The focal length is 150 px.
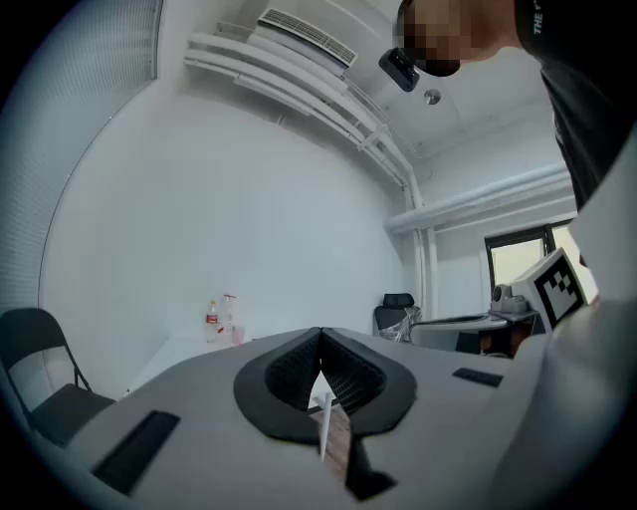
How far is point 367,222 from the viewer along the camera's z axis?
5.887 feet

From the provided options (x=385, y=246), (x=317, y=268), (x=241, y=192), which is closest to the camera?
(x=241, y=192)

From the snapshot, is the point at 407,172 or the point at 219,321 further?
the point at 407,172

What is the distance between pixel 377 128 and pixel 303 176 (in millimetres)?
1037

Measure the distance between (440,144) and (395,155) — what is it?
0.99 meters

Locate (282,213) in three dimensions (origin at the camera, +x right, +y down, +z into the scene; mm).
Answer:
(-292, -328, 1140)

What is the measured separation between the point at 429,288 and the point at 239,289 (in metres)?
2.07

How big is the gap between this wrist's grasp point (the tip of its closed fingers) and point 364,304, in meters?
1.58

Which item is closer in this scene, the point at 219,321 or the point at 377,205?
the point at 219,321

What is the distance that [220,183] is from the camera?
0.89m

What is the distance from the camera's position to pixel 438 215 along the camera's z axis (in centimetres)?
148.2

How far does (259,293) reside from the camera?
37.28 inches

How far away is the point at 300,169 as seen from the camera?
1318mm

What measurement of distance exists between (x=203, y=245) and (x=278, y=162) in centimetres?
92.6

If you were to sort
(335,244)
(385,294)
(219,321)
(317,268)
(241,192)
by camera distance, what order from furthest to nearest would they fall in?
(385,294)
(335,244)
(317,268)
(241,192)
(219,321)

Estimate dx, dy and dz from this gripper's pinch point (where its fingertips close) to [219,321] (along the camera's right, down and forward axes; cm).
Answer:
(-58.3, 32.7, 62.3)

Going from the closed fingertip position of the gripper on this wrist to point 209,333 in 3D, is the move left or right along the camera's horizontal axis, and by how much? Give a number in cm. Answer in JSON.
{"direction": "left", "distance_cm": 65.0}

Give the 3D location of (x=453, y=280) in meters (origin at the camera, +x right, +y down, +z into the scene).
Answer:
(1.701, 0.319, 1.525)

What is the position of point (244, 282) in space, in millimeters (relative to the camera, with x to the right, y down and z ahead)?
(-483, 175, 903)

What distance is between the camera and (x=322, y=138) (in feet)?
5.27

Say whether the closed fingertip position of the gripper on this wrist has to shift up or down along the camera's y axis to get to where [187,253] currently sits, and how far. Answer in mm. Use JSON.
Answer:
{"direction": "up", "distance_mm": 64}

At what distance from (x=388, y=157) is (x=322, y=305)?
2.14 metres

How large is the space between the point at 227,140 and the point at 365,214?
5.381ft

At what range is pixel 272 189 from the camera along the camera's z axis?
111.9 cm

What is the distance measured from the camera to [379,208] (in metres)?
2.03

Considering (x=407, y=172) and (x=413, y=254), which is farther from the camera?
(x=413, y=254)

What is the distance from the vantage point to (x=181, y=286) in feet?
2.22
